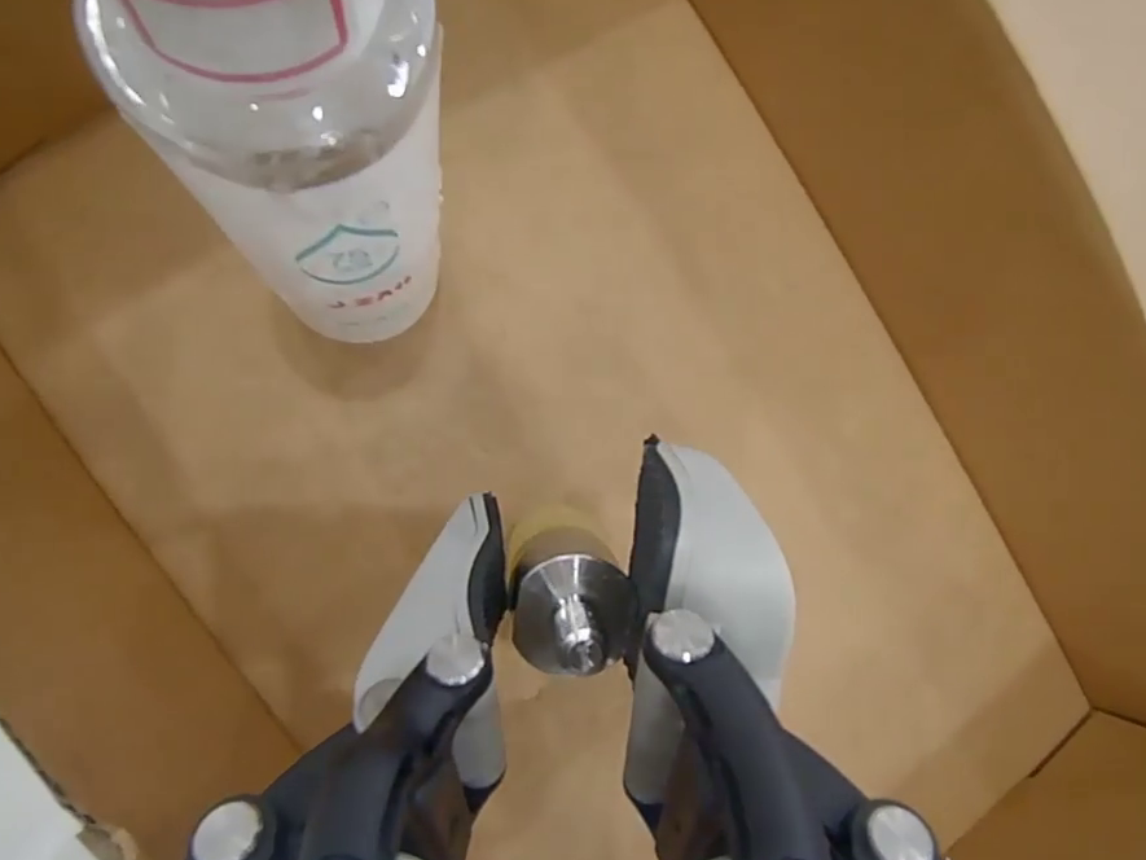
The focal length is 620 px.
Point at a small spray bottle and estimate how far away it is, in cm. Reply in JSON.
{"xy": [253, 7], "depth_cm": 5.5}
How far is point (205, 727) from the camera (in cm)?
13.0
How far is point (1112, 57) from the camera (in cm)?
14.9
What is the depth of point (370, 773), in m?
0.07
